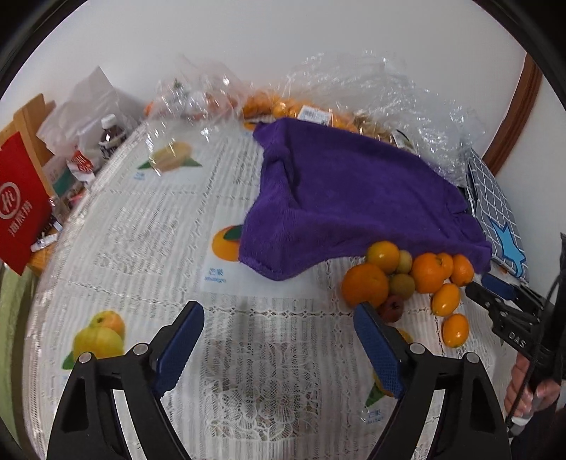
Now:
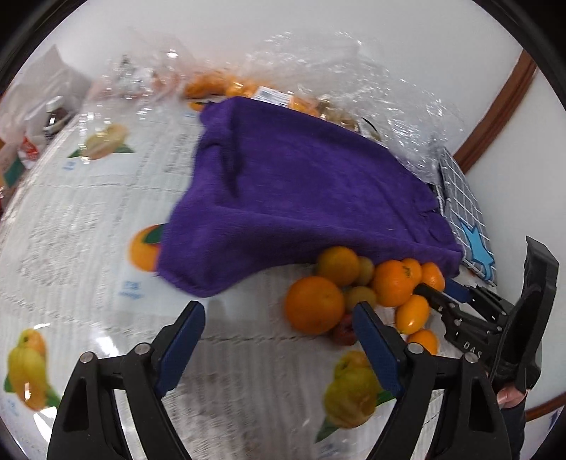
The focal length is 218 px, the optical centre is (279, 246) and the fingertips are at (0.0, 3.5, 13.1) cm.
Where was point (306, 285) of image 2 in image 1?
[357, 271]
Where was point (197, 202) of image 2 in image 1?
[270, 206]
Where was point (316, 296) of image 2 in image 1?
[366, 280]
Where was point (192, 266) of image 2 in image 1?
[270, 256]
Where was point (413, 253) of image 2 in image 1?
[444, 247]
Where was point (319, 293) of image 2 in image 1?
[368, 277]
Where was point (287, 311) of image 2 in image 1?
[343, 293]
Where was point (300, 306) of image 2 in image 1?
[353, 289]
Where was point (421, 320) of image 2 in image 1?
[452, 305]
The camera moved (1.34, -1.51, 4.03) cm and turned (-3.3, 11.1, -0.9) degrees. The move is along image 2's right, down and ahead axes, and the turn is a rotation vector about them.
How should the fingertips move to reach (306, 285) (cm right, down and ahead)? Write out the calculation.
In image 1: (357, 271)
Lens distortion: small
With the camera's turn undone = (357, 271) rotated by (3.3, -11.1, 0.9) degrees = (311, 258)
Shift in y = 258 - 285 = -27 px
Pixels from centre = 258 - 246 = 12 px
Depth = (focal length * move down - pixels from centre * move ahead) / shift = (218 * (-1.51) - 12 * 4.03) / (-27) = (-329.18 - 48.36) / (-27) = -377.54 / (-27) = 14.0 cm
Right of the camera = (x - centre x) * depth / focal length = (306 - 279) * 14.0 / 218 = 1.7 cm
Down from the camera = (y - centre y) * depth / focal length = (285 - 246) * 14.0 / 218 = 2.5 cm
From the fingertips = (right, down, depth) - fingertips = (1.7, 2.5, 14.0) - (0.0, 3.5, 13.1) = (1.7, -1.0, 0.9) cm
Between the fingers? maybe
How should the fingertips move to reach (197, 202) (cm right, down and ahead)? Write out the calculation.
In image 1: (270, 206)
Lens distortion: too large to triangulate
Estimated depth ≈ 13.3 cm
Right of the camera ≈ -5.4 cm
Down from the camera ≈ -2.9 cm
From the fingertips = (right, down, depth) - fingertips = (-5.4, -2.9, 13.3) - (0.0, 3.5, 13.1) = (-5.4, -6.4, 0.2) cm
Between the fingers? no
